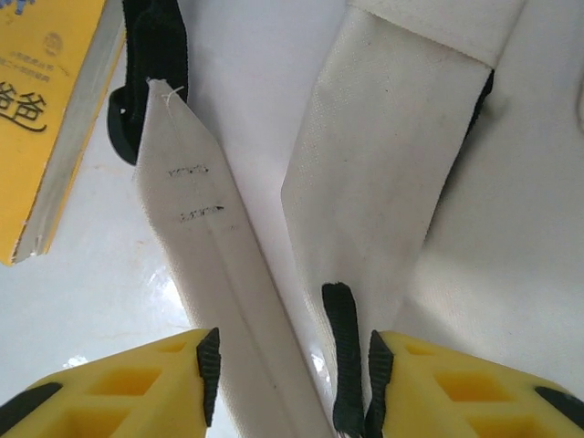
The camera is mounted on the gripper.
For this frame, decide whether the end effector is aligned with the cream strap at x=210, y=264 to within 0.6 inches. Return a boolean.
false
